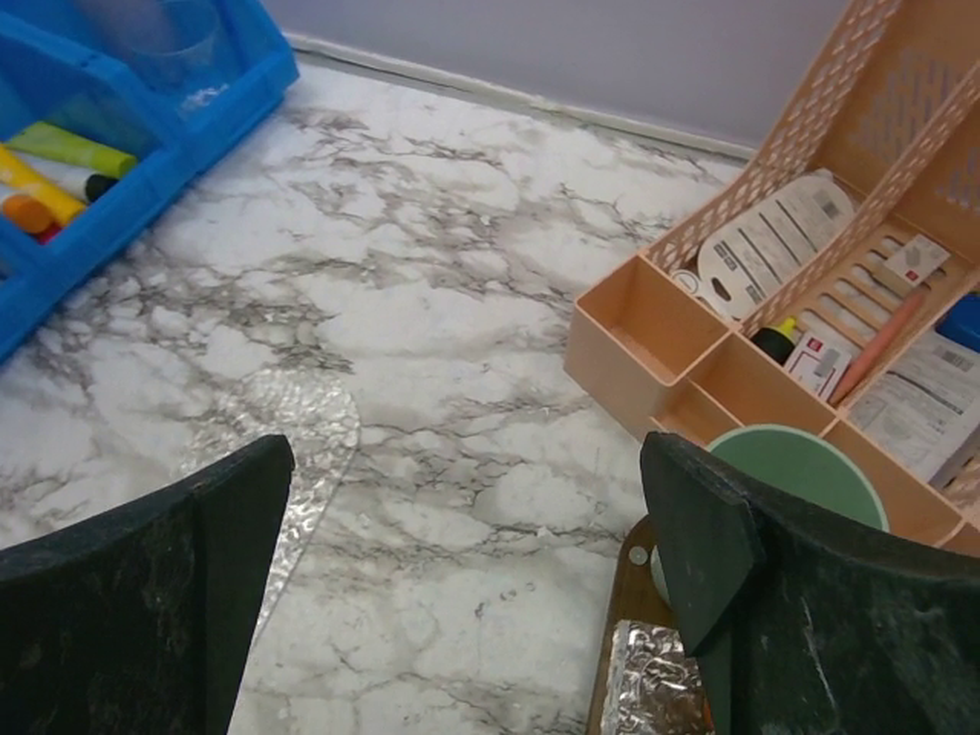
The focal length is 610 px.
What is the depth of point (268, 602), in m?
0.388
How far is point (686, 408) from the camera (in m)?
0.409
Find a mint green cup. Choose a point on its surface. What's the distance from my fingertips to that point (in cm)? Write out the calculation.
Where the fingertips would meet: at (465, 444), depth ≈ 14.9 cm
Mint green cup: at (787, 458), depth ≈ 28.9 cm
Ahead = object depth − fingertip depth = 28.9 − 14.9 = 14.0 cm
Right of the fingertips ≈ 14.9 cm
Down from the fingertips ≈ 2.4 cm
Total distance = √(ahead² + right² + down²) = √(14.0² + 14.9² + 2.4²) = 20.6 cm
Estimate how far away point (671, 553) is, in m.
0.127
